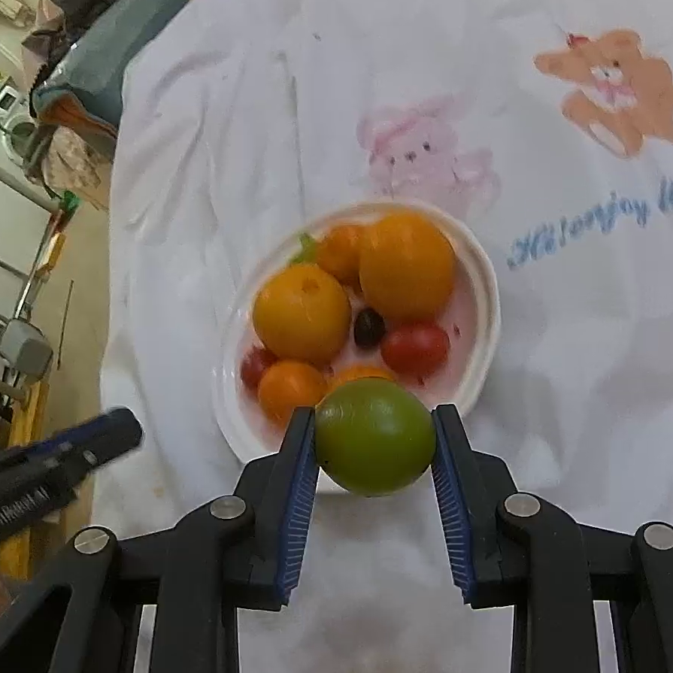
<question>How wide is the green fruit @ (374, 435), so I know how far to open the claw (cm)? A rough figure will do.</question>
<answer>3 centimetres</answer>
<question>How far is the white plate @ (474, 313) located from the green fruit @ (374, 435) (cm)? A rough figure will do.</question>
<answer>16 centimetres</answer>
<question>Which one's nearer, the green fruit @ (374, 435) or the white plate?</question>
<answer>the green fruit</answer>
